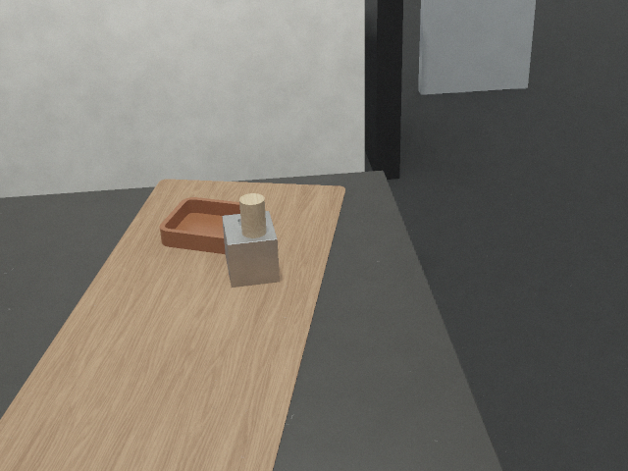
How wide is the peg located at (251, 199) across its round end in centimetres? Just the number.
2.9
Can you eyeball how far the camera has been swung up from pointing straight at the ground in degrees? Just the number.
60
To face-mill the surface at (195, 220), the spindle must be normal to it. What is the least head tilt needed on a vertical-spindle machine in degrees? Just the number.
0
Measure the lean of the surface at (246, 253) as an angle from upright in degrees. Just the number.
0
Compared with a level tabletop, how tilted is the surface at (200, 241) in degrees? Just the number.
90
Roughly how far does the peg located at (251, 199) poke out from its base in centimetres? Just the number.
4.4
